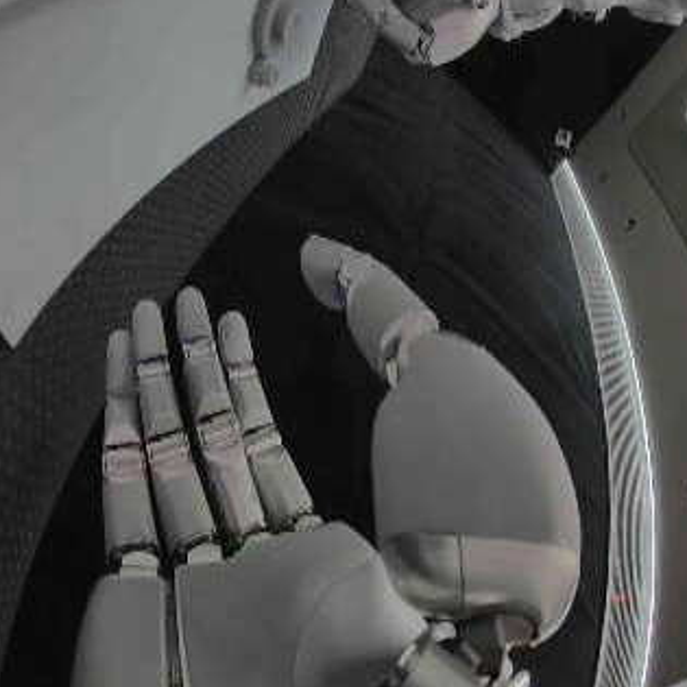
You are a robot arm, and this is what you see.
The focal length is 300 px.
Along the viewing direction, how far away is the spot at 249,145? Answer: Approximately 0.289 meters
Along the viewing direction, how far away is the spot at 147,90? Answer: Approximately 0.110 meters
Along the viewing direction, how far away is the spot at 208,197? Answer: Approximately 0.256 meters
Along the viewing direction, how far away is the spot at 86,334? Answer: Approximately 0.154 meters
